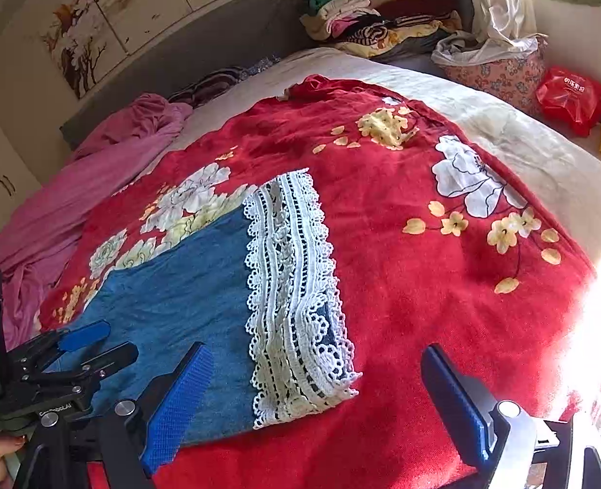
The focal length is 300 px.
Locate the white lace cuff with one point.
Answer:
(295,289)

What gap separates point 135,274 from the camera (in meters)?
0.319

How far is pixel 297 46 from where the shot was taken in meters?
1.752

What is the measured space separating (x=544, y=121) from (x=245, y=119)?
1.275 m

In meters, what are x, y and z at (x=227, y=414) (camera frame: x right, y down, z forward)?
(-0.046, 0.102, 0.155)

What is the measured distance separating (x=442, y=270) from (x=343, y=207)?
10.4cm

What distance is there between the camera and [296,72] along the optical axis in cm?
103.4

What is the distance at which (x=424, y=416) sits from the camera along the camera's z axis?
11.2 cm

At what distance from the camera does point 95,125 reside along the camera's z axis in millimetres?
1842

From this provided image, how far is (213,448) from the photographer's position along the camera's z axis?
5.95 inches

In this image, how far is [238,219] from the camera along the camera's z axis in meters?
0.268

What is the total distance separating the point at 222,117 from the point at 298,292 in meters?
0.933

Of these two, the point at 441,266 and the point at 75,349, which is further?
the point at 75,349

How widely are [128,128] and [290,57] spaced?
104.1 centimetres

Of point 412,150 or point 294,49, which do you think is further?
point 294,49

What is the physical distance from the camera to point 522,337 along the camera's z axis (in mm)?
111

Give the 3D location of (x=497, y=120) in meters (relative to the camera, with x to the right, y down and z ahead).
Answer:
(0.230, -0.154, 0.273)
